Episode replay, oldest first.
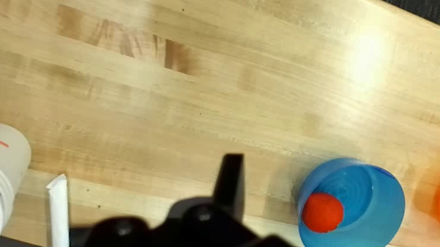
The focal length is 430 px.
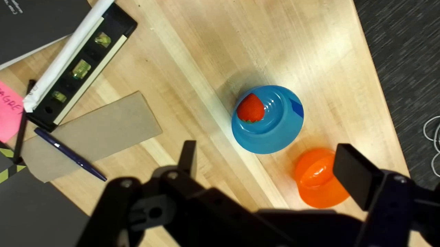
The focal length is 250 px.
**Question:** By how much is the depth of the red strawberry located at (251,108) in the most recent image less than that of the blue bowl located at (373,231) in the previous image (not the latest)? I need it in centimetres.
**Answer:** 9.7 centimetres

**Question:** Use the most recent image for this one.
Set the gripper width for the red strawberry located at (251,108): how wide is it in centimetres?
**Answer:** 4.3 centimetres

